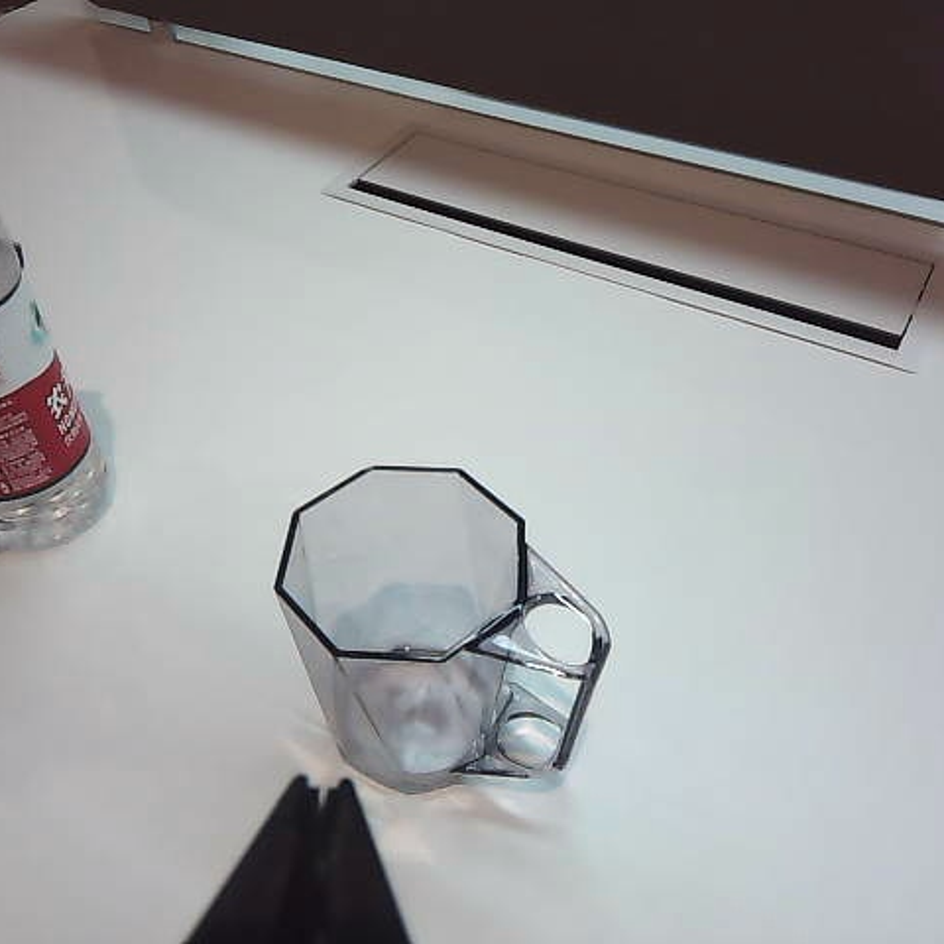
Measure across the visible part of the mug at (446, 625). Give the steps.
Real size ~ 12.5 cm
Endpoints: (382, 466), (508, 776)
Apparent size = sqrt((508 - 382)**2 + (776 - 466)**2) = 335 px
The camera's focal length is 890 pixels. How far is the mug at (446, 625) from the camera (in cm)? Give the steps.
Depth = focal length * real size / apparent size = 890 * 12.5 / 335 = 33.2 cm
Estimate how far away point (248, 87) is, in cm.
76.3
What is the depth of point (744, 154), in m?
0.615
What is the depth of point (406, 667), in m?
0.269
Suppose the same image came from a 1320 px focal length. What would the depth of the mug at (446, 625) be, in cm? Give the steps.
Depth = focal length * real size / apparent size = 1320 * 12.5 / 335 = 49.3 cm
